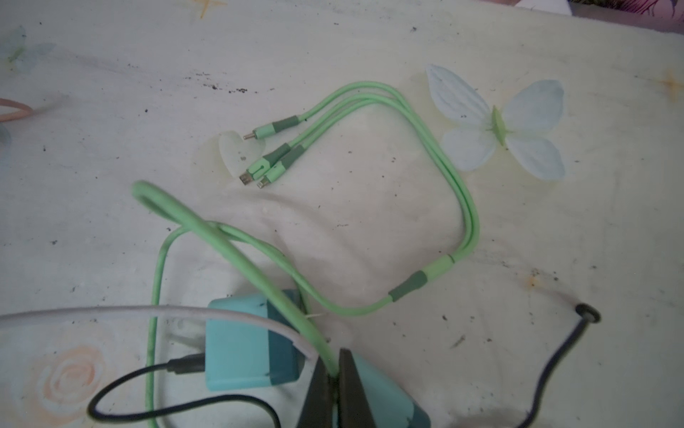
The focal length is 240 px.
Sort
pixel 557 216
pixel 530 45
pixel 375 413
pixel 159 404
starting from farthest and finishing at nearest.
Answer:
1. pixel 530 45
2. pixel 557 216
3. pixel 159 404
4. pixel 375 413

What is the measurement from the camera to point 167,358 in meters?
0.14

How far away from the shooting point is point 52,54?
7.36 inches

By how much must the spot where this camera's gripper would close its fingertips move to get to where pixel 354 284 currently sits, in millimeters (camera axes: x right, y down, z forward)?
(13, -17, 53)

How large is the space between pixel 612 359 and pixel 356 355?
0.15 meters

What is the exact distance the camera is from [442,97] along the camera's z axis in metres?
0.18

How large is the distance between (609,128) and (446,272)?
16.5 centimetres

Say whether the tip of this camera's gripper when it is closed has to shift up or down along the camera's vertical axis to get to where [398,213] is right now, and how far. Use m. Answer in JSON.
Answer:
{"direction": "up", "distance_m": 0.058}

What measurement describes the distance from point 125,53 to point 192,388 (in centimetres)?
23.4

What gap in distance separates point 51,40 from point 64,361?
0.23 m

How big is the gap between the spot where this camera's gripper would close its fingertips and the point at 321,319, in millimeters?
48

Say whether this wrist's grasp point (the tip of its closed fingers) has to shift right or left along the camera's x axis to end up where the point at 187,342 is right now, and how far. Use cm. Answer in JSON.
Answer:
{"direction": "left", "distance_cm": 8.4}

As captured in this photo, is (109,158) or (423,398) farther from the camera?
(109,158)

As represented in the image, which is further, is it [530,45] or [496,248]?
[530,45]

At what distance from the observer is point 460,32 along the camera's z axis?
196 millimetres

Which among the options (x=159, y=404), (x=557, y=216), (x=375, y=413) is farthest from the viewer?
(x=557, y=216)

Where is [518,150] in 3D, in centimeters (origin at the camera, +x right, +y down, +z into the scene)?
(13.2, -5.1, 17.1)

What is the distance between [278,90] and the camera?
181mm

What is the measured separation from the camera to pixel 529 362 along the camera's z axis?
139 mm

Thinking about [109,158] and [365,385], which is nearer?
[365,385]

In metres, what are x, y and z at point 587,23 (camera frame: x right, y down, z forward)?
(0.210, -0.158, 0.200)

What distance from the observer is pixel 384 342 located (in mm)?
140

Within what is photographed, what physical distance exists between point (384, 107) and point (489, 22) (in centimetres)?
12.0

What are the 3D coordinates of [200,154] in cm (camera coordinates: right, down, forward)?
(-9.5, -4.7, 16.8)

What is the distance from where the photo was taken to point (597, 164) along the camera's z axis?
0.17m

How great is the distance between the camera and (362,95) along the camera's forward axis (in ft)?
0.57

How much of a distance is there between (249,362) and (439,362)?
10.5 centimetres
